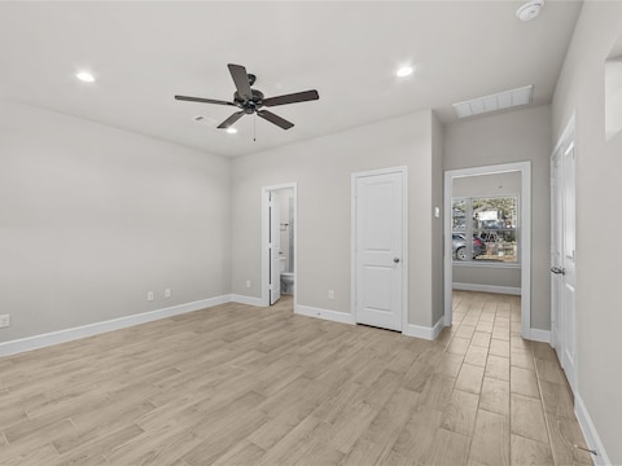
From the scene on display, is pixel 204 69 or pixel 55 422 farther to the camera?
pixel 204 69

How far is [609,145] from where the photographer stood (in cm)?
180

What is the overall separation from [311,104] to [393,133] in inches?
47.4

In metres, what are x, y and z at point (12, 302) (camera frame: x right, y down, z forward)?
(-3.27, 0.76, 3.07)

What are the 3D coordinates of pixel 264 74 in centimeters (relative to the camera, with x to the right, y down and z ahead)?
(-44, -146, 285)

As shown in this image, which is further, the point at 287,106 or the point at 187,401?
the point at 287,106

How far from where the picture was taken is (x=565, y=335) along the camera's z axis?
10.2 ft

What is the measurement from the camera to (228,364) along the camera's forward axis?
3.03m

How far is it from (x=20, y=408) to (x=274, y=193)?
4270 millimetres

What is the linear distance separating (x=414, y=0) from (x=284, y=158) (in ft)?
10.7

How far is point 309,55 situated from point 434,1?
95 centimetres

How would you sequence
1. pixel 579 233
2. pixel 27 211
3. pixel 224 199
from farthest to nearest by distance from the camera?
pixel 224 199 > pixel 27 211 > pixel 579 233

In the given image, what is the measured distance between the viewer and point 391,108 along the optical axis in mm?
3828

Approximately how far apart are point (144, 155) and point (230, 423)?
383cm

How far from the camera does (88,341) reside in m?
3.51

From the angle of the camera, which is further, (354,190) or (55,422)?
(354,190)

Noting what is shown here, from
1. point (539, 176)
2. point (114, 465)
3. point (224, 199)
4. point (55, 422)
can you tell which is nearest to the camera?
point (114, 465)

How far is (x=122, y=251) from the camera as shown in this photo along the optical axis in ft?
13.4

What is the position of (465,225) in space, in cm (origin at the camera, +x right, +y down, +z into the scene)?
(358, -17, 790)

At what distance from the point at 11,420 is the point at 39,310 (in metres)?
1.69

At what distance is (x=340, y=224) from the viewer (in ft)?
15.2

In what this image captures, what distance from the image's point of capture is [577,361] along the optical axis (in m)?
2.47

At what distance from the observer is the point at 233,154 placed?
5599mm
